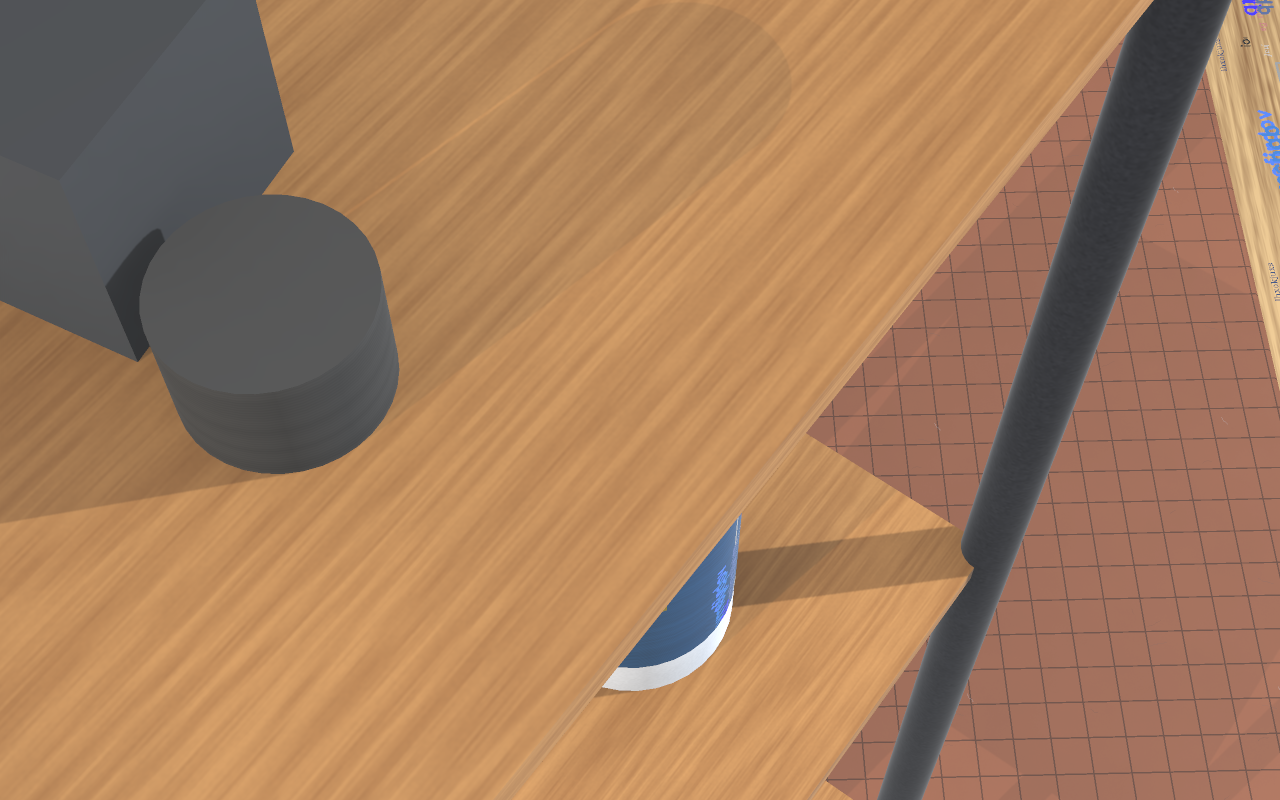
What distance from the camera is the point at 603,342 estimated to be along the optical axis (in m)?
0.255

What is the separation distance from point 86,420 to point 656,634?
0.711 feet

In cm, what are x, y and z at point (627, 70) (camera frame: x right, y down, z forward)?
(-0.2, -4.9, 28.0)

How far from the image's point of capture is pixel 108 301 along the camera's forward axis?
0.242 meters

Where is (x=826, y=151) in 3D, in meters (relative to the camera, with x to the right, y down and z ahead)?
(0.027, -0.036, 0.272)

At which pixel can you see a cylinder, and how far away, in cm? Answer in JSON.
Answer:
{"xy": [272, 332], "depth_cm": 23.2}

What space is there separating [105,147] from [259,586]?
5.7cm

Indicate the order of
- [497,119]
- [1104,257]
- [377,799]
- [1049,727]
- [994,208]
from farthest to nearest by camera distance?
[994,208]
[1049,727]
[1104,257]
[497,119]
[377,799]

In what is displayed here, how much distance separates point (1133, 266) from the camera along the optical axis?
110.3cm

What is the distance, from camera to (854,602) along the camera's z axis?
0.486m

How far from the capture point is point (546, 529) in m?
0.241

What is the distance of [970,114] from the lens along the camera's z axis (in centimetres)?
27.5

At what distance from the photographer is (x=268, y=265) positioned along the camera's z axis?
0.237 meters

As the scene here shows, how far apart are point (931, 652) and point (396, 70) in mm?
317

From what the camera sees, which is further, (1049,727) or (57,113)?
(1049,727)

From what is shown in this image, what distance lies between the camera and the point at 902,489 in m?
1.027

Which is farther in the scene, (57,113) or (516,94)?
(516,94)

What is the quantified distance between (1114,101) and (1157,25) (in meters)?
0.023
